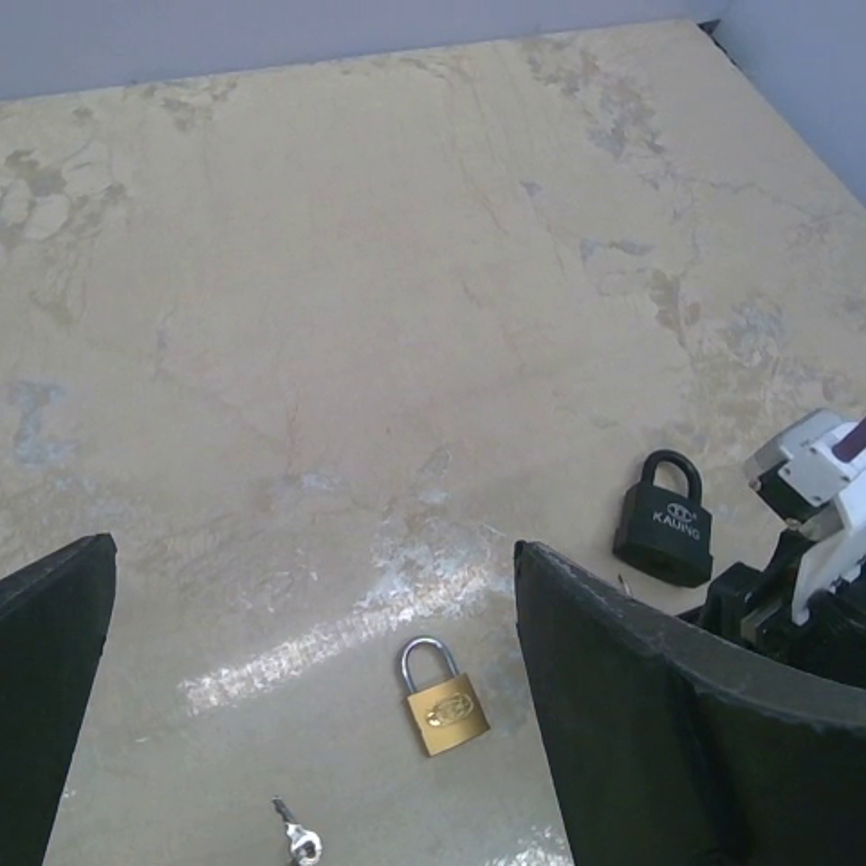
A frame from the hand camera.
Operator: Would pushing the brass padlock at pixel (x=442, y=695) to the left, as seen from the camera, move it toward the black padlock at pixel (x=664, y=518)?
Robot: no
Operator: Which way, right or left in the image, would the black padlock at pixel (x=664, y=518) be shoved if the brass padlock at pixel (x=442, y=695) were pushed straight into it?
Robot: right
